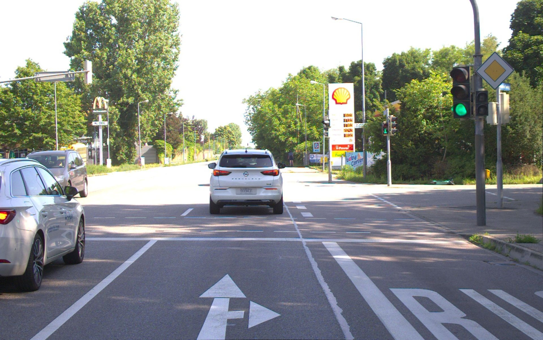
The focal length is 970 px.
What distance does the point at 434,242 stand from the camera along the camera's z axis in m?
17.1

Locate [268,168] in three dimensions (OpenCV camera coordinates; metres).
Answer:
(-0.04, 0.04, 23.13)

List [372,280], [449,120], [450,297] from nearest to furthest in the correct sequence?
[450,297]
[372,280]
[449,120]

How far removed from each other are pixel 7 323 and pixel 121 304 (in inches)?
56.0

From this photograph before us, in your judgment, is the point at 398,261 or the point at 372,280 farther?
the point at 398,261

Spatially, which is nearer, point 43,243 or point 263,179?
point 43,243

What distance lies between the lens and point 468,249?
1615 centimetres

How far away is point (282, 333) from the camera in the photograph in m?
8.22

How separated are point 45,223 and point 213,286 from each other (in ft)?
6.59

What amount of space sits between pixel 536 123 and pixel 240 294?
119 feet

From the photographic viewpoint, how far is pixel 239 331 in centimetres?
829

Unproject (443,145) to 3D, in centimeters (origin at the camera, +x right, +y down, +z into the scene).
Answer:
(875, -106, 4885)

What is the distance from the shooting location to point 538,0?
2048 inches

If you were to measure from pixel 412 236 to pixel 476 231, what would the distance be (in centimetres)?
193

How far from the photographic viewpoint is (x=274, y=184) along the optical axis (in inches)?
909

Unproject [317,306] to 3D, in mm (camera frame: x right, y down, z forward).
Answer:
(473, 1381, 9630)

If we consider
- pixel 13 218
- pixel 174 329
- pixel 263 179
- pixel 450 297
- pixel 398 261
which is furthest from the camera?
pixel 263 179

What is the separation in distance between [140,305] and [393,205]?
18.5 meters

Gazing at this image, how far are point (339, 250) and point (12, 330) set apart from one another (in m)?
7.78

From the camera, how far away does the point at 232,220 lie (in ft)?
70.7

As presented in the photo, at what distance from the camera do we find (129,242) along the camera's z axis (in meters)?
16.3

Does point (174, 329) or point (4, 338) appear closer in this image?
point (4, 338)

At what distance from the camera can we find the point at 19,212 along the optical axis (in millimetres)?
9828
